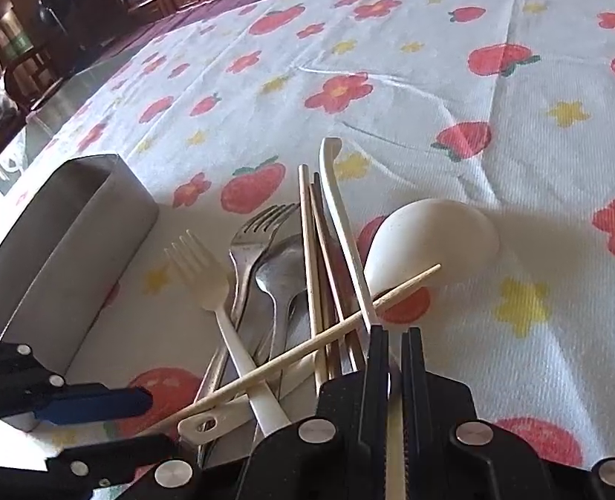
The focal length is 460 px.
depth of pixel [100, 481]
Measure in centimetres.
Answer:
15.9 cm.
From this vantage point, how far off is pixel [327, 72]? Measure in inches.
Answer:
15.0 in.
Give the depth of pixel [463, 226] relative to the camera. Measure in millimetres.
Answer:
194 mm.
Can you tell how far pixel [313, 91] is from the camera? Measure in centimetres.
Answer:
36.3 cm.
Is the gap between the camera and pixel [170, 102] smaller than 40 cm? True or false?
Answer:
False.
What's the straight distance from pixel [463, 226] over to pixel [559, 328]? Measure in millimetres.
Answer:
62 mm.
